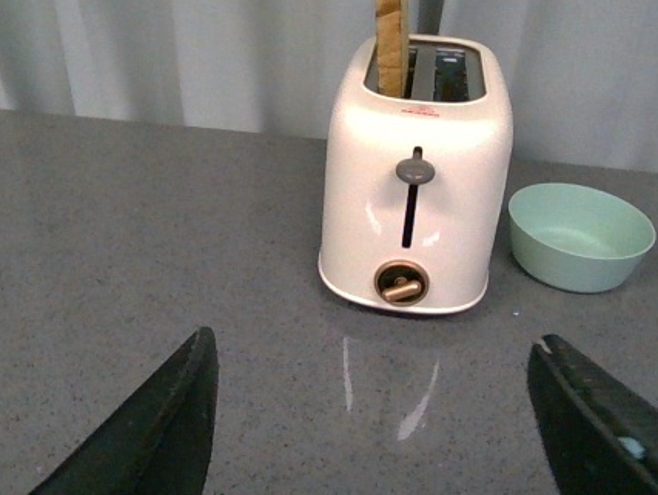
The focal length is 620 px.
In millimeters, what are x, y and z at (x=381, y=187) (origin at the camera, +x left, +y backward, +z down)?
(-34, -403, -40)

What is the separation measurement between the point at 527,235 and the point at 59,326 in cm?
37.1

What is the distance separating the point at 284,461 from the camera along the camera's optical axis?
0.364 metres

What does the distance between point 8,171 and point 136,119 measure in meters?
0.185

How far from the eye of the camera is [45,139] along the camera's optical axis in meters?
0.737

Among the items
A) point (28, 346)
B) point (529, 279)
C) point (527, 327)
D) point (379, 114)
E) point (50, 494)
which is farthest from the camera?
point (529, 279)

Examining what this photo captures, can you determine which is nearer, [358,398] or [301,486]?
[301,486]

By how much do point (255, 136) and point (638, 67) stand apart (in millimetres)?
439

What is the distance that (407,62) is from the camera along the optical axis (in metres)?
0.487

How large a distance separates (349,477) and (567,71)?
51.0 cm

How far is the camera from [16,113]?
80.3cm

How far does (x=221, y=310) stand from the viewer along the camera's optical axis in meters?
0.475

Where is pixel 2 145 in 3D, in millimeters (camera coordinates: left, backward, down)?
(389, -717, -121)

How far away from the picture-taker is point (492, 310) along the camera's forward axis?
1.596 ft

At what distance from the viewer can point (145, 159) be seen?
695 mm

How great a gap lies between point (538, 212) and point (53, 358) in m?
0.434

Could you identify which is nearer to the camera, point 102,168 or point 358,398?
point 358,398

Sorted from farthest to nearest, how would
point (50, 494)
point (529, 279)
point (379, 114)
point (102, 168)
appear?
point (102, 168) > point (529, 279) > point (379, 114) > point (50, 494)

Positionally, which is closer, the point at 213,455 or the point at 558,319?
the point at 213,455

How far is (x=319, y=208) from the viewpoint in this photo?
61.0cm

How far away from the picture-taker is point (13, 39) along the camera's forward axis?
0.751 m

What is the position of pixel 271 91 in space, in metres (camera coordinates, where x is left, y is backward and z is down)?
(0.069, -0.738, -0.189)

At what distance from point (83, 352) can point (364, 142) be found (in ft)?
0.805
